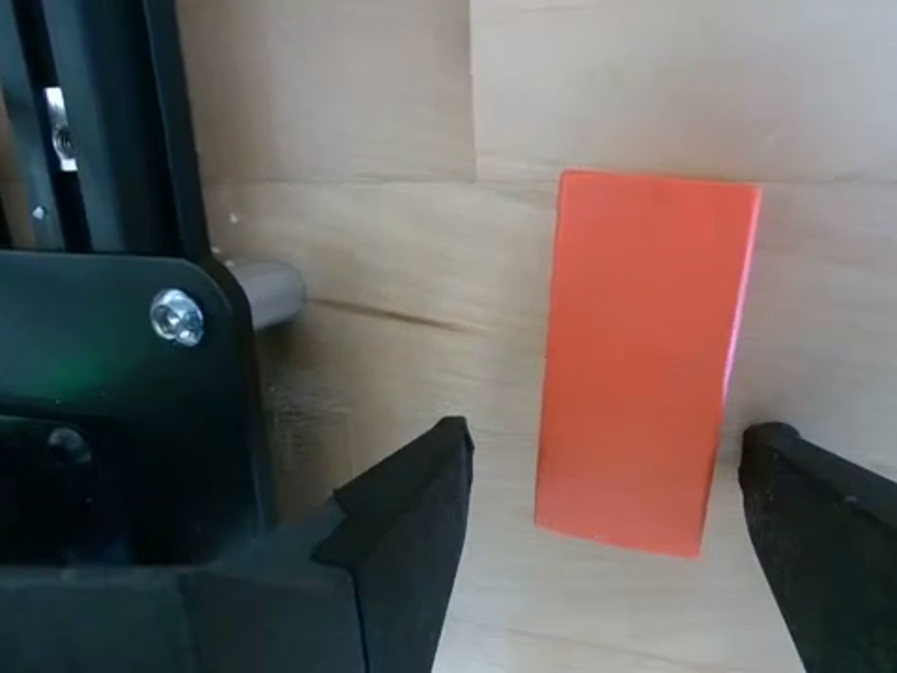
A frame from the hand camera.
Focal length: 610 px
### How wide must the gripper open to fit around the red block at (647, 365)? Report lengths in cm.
around 3 centimeters

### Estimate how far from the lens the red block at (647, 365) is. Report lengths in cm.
around 9 centimeters

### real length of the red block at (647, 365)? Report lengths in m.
around 0.06 meters

